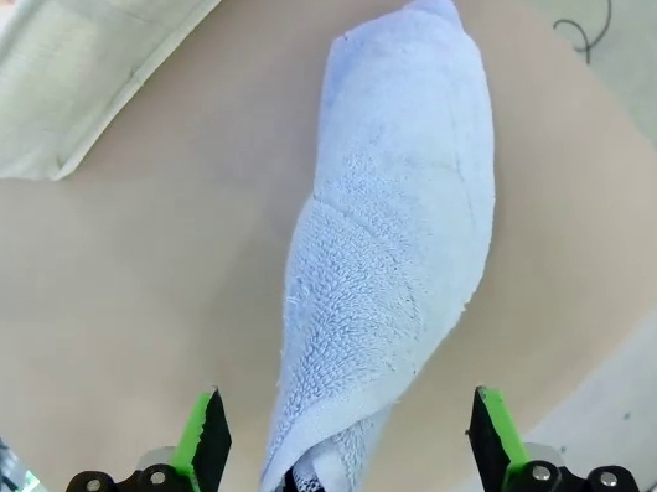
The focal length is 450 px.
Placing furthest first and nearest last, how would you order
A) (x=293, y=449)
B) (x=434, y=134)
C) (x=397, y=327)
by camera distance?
(x=434, y=134)
(x=397, y=327)
(x=293, y=449)

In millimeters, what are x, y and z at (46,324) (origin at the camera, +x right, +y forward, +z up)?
(-236, 320, -62)

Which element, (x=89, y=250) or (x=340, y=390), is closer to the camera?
(x=340, y=390)

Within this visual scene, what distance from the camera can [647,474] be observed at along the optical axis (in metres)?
1.160

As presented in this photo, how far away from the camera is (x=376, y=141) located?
175mm

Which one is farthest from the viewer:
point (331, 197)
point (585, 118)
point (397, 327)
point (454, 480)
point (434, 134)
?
point (454, 480)

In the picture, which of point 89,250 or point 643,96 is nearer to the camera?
point 89,250

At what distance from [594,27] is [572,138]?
111.7cm

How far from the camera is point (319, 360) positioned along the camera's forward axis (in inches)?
4.68

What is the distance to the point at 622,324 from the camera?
0.260 m

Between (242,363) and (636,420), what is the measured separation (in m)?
1.435

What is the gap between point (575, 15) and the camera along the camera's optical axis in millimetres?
1019

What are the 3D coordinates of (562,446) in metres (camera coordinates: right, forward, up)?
(0.730, 1.182, -0.628)

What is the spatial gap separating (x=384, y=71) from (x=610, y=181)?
168 millimetres

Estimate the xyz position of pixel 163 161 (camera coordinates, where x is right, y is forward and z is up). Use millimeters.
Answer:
(-112, 288, 57)

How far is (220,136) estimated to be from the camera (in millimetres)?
281

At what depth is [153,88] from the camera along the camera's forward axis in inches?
11.10

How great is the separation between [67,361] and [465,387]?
0.312 metres

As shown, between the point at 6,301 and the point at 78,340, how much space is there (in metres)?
0.090

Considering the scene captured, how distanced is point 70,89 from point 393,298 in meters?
0.217

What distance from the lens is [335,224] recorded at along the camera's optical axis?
0.147m

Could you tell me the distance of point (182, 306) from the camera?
0.982 feet

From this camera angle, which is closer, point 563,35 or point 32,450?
point 32,450
